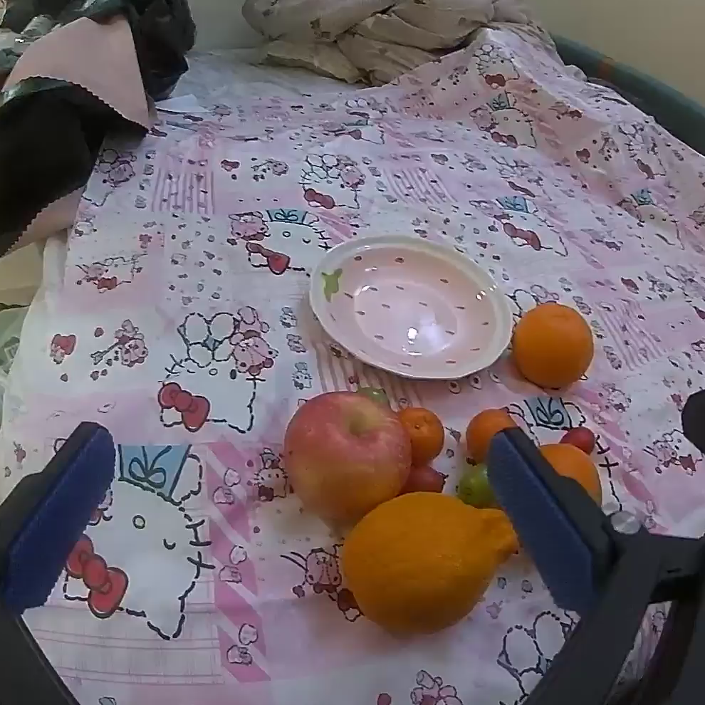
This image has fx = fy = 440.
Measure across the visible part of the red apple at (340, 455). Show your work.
Physical size ≈ 7.8 cm
Edges: (292, 485), (399, 420)
Size in pixels = √((399 - 292)² + (485 - 420)²) = 125 px
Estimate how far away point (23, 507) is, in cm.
6.8
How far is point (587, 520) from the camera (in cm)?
6.3
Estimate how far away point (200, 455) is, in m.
0.286
